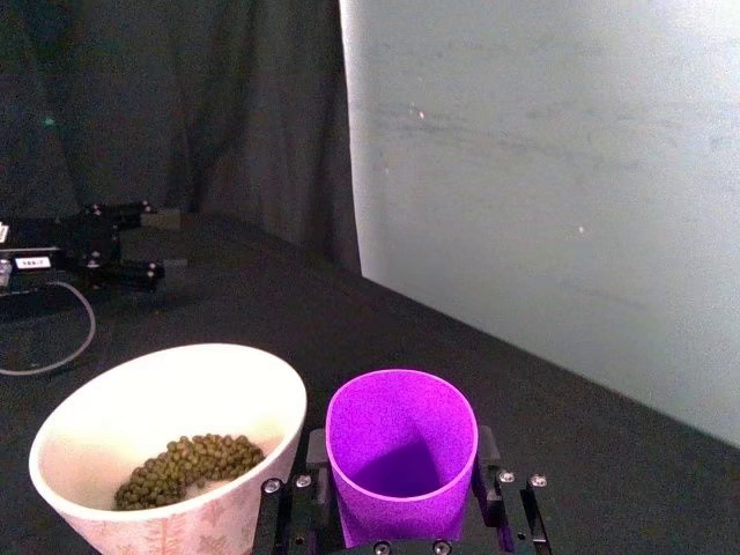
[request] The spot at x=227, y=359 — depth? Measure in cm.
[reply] about 29.7 cm
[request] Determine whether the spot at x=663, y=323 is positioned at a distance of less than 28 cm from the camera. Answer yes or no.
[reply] no
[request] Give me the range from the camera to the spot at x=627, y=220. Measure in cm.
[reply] about 60.8 cm
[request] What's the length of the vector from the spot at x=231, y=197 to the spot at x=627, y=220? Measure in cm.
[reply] about 70.0 cm
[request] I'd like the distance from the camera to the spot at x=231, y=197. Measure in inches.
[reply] about 36.0 in
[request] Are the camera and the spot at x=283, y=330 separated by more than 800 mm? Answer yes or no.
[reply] no
